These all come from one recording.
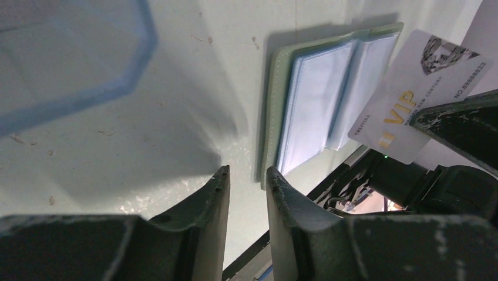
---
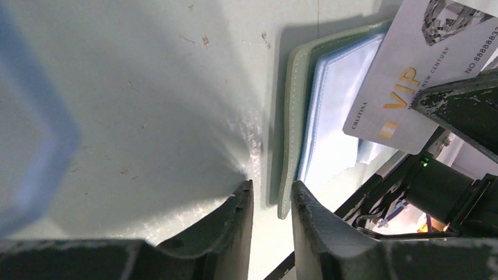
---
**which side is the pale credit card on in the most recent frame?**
right

